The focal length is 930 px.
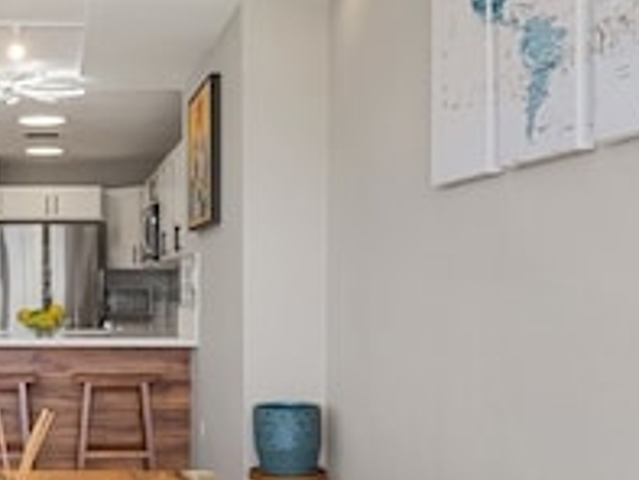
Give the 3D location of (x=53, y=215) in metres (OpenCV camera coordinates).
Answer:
(-2.49, -0.24, 8.42)

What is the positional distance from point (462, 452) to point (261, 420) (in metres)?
1.05

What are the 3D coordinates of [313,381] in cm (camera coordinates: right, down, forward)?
(-5, 59, 395)

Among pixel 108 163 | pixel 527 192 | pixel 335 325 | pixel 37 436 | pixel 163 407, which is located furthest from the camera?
pixel 108 163

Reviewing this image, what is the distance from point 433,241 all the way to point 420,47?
0.63m

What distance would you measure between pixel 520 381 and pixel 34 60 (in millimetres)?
3372

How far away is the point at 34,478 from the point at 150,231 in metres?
5.62

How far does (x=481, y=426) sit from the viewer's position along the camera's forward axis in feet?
8.72

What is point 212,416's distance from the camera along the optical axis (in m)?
4.47

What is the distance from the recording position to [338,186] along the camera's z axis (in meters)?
3.86

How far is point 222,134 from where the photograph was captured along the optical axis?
4474 mm

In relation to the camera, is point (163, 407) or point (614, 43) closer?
point (614, 43)

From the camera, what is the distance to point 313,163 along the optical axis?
401 cm

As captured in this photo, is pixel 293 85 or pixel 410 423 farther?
pixel 293 85

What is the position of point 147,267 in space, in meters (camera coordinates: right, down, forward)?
(-1.57, 0.25, 8.29)

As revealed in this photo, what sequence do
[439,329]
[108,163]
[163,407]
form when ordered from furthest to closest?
1. [108,163]
2. [163,407]
3. [439,329]

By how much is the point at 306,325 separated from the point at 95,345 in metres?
1.24

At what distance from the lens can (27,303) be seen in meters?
7.93

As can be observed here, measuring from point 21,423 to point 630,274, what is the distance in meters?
3.28

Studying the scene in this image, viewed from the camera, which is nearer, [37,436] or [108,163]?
[37,436]

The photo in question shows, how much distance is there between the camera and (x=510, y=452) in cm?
250

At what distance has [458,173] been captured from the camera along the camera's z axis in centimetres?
276

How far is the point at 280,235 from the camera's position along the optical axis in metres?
3.96
